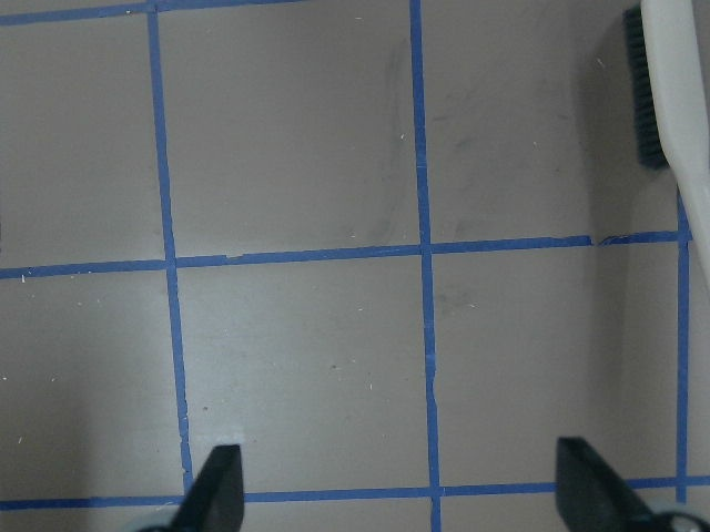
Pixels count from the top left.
Give me the depth of the spot at [317, 515]. In cm, please. Round it. Number only.

51

What's the distance from my viewpoint to the spot at [638, 345] in cm? Round it. Number only.

48

Checking: how far is the spot at [514, 284] from my camera right now in cm? Round it. Number only.

48

Camera distance of the spot at [363, 234] in cm? Round it. Number only.

48

In three-dimensional space, how far apart are the spot at [221, 142] and the spot at [231, 347] in cm? Round it. Number only.

20

Range to the spot at [231, 347] in cm? Round it. Number only.

50

How much distance separates the camera from the spot at [376, 227] in cm? Round it. Number only.

48

What's the distance from my viewpoint to the spot at [221, 142] in cm? Round it. Number only.

48

